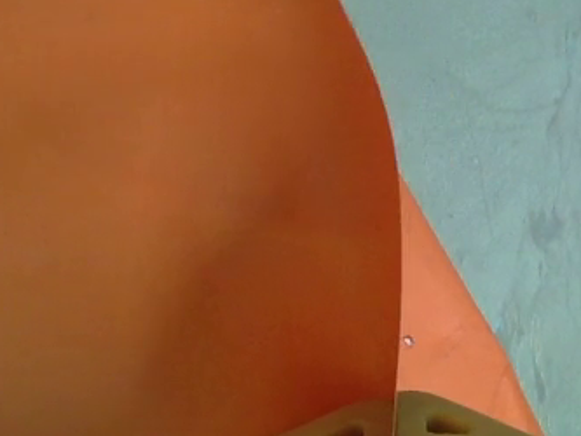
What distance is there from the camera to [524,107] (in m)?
0.264

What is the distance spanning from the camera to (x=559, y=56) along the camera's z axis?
0.286 metres

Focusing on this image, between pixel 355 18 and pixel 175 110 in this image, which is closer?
pixel 175 110

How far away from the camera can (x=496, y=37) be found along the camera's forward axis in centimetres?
26.0

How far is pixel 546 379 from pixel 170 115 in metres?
0.179

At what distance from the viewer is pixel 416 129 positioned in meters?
0.223

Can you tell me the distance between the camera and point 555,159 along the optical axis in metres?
0.271

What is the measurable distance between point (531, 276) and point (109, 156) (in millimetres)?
172

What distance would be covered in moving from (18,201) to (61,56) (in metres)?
0.028

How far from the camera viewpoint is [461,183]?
0.233m

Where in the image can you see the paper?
(100,201)

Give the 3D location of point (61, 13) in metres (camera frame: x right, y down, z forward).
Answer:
(-0.043, -0.039, 0.133)

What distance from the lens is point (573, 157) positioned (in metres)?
0.280

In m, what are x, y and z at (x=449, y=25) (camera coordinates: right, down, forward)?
(0.059, -0.071, 0.243)

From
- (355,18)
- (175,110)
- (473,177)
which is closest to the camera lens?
(175,110)

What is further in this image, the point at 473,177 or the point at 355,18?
the point at 473,177

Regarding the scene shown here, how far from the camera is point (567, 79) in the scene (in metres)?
0.287

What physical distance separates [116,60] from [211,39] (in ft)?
0.061
